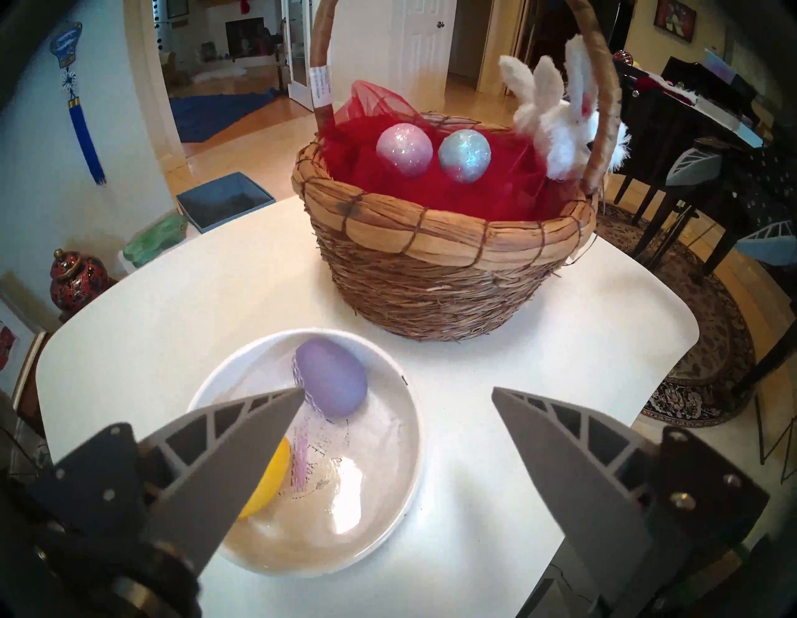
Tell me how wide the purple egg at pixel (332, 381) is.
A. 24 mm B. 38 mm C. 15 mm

B. 38 mm

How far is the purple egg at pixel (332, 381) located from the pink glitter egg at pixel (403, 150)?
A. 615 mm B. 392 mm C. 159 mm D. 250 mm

C. 159 mm

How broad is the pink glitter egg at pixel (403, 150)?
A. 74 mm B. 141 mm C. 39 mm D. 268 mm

C. 39 mm

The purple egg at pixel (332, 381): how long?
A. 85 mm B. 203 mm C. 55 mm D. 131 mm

C. 55 mm

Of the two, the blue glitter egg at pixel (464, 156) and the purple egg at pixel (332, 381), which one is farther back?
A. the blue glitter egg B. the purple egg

A. the blue glitter egg

